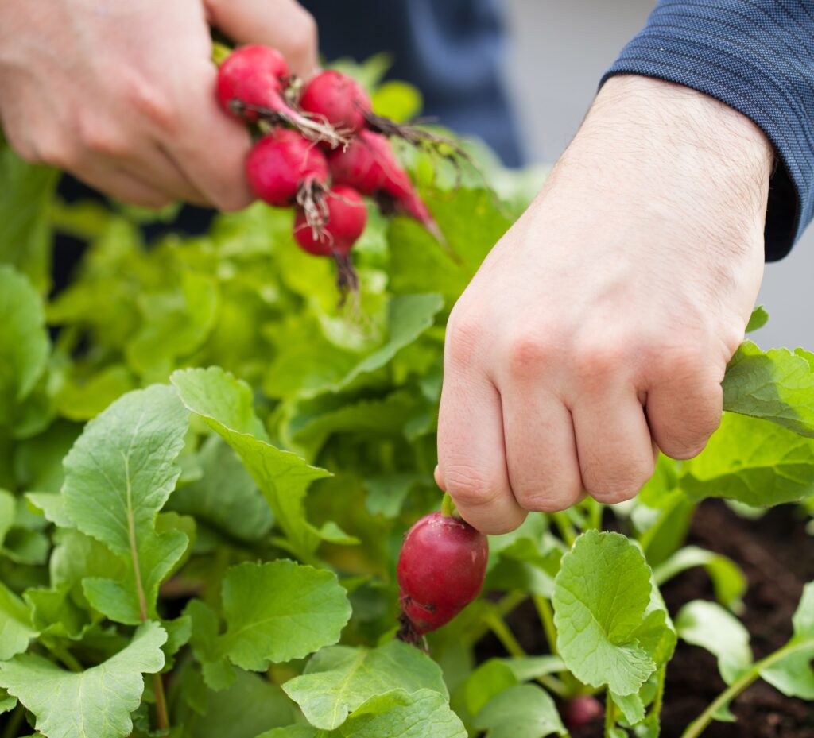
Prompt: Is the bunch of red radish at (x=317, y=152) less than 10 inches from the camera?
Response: no

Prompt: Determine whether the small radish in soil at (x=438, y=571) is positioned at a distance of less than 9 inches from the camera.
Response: no

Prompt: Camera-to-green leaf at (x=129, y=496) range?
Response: I'd say 17.7 inches.

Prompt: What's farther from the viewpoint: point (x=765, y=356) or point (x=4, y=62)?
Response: Point (x=4, y=62), by depth.

